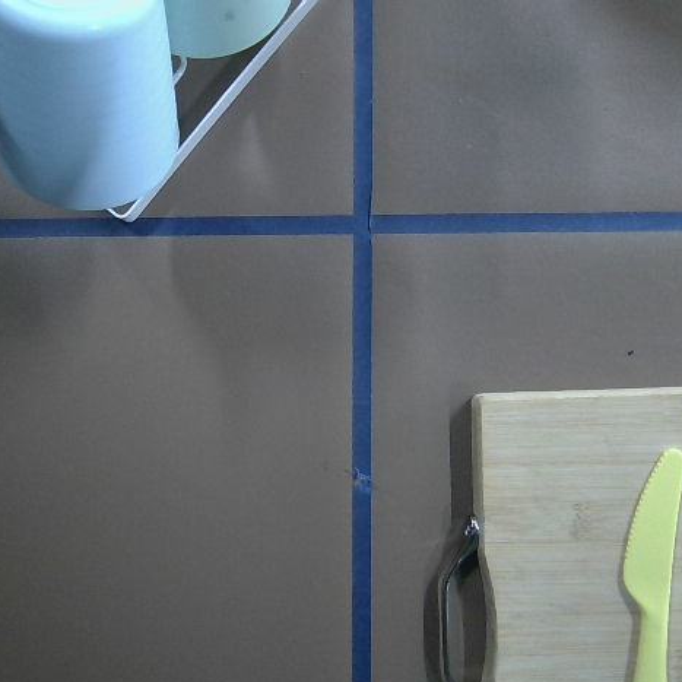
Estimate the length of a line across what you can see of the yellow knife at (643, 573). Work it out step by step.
Physical size ≈ 2.3 cm
Endpoints: (622, 572), (670, 576)
Size in pixels = √((670 − 622)² + (576 − 572)²) = 48 px
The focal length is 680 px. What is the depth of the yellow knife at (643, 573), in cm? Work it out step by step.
Distance = focal length × physical size ÷ size in pixels = 680 × 2.3 ÷ 48 = 32.6 cm
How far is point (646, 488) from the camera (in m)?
0.329
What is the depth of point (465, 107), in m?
0.344
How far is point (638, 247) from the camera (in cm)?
34.2
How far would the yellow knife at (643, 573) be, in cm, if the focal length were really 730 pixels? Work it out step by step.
Distance = focal length × physical size ÷ size in pixels = 730 × 2.3 ÷ 48 = 35.0 cm
